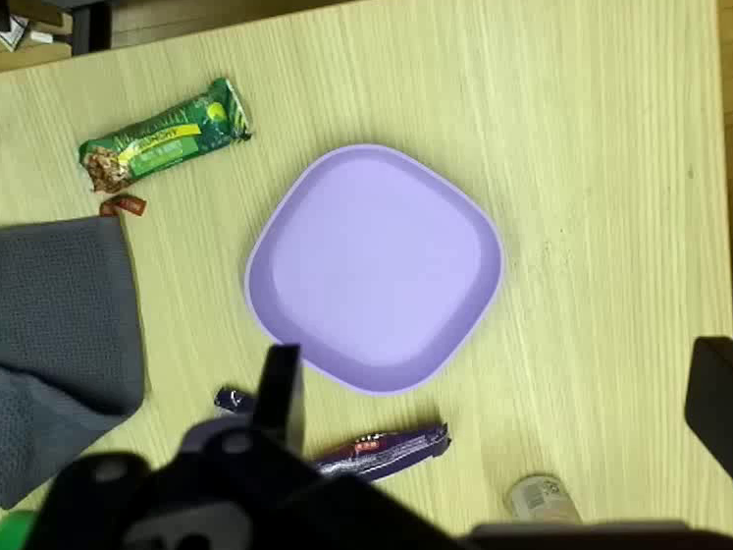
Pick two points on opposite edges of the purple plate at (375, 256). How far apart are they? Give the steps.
Physical span ≈ 18.8 cm
Edges: (279, 202), (467, 336)
Apparent span = sqrt((467 - 279)^2 + (336 - 202)^2) = 231 px
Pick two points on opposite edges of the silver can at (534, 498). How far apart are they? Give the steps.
Physical span ≈ 5.7 cm
Edges: (505, 498), (571, 498)
Apparent span = 571 - 505 = 66 px
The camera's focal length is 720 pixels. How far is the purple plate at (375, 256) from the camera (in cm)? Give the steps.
Depth = focal length * physical span / apparent span = 720 * 18.8 / 231 = 58.6 cm
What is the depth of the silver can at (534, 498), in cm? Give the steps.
Depth = focal length * physical span / apparent span = 720 * 5.7 / 66 = 62.2 cm
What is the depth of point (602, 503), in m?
0.655
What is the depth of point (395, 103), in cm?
55.5
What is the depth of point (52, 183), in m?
0.569
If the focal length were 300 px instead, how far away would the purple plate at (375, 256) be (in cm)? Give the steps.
Depth = focal length * physical span / apparent span = 300 * 18.8 / 231 = 24.4 cm
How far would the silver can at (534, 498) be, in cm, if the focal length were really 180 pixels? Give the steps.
Depth = focal length * physical span / apparent span = 180 * 5.7 / 66 = 15.5 cm
